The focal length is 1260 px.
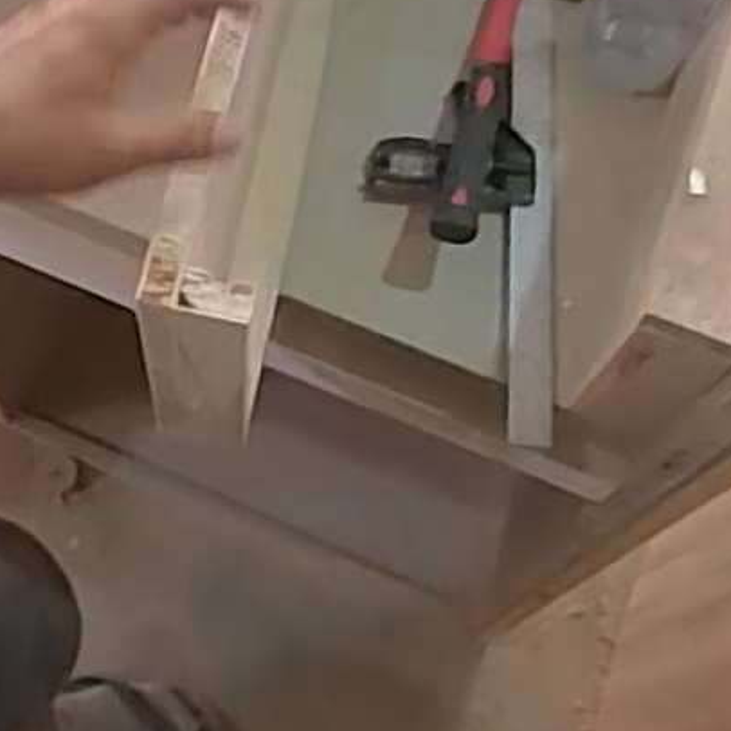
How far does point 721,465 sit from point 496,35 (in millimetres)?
322

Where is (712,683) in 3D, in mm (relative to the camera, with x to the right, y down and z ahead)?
(279, 255, 1107)

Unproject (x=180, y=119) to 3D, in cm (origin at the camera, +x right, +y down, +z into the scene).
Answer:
(-7.5, -9.9, 49.7)

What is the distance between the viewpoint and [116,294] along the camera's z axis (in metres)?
0.855

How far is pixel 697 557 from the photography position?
1.319 m

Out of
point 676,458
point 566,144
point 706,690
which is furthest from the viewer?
point 706,690

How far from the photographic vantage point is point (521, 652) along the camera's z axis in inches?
57.63

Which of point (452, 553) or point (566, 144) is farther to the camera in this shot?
point (452, 553)

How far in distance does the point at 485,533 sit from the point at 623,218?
69.1 cm

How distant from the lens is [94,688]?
1.372 metres

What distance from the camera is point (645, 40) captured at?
33.12 inches

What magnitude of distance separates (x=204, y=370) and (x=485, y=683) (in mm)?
923

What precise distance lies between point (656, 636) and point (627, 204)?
73.5 centimetres

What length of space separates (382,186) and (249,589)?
76.2cm

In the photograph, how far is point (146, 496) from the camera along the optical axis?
1467 mm

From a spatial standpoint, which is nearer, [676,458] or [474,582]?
[676,458]

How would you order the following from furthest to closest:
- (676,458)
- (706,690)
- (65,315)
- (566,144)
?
(65,315), (706,690), (566,144), (676,458)

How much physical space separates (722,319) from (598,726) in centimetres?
94.0

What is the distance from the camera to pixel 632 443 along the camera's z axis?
794mm

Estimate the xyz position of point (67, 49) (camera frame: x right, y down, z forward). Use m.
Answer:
(-0.116, -0.123, 0.470)

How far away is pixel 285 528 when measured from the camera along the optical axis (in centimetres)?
146.5

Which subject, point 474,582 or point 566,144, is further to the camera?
point 474,582

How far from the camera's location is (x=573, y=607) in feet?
4.953
